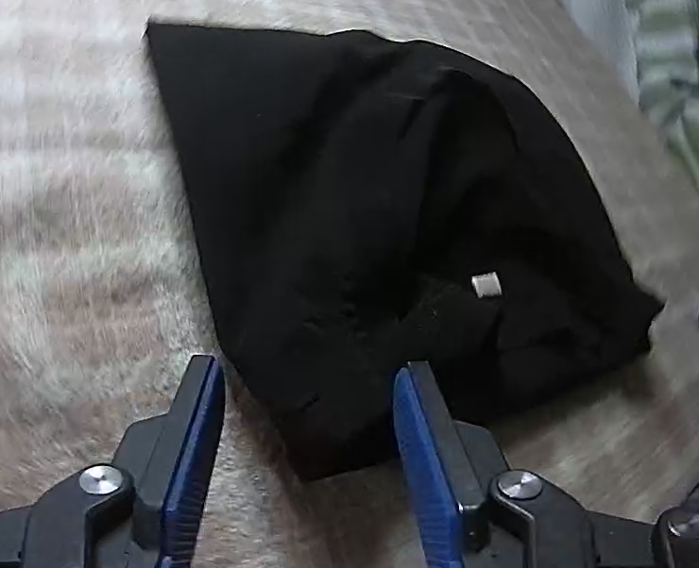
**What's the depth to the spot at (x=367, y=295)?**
0.206m

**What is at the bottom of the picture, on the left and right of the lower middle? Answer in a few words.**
Gripper jaws with blue pads

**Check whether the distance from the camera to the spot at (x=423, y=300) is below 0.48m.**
yes

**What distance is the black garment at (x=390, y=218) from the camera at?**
0.218m

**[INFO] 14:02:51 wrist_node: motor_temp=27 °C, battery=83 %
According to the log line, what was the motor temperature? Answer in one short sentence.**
The motor temperature was 27 °C.

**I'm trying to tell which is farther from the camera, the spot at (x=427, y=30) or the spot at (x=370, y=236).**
the spot at (x=427, y=30)

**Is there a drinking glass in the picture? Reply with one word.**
No

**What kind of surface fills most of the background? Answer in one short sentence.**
It is a soft, fuzzy beige and pale brown fabric, like a blanket.

